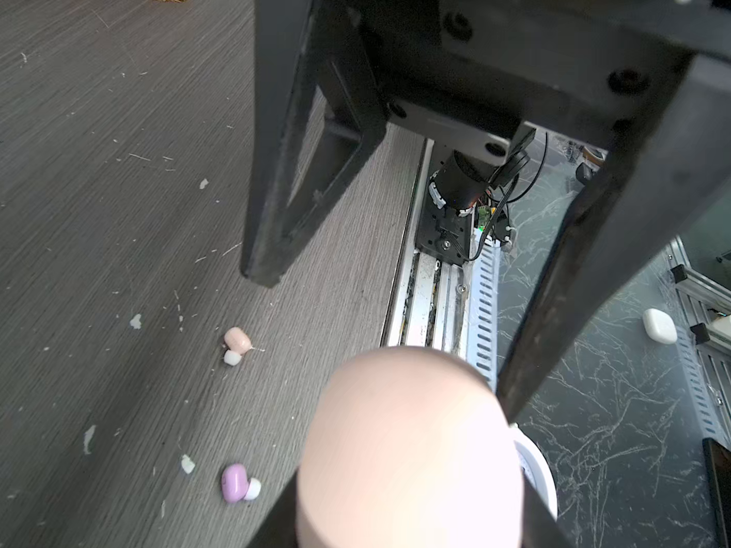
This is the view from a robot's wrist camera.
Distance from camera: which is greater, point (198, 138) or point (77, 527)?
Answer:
point (198, 138)
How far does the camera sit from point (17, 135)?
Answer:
12.7 inches
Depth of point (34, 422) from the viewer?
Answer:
9.6 inches
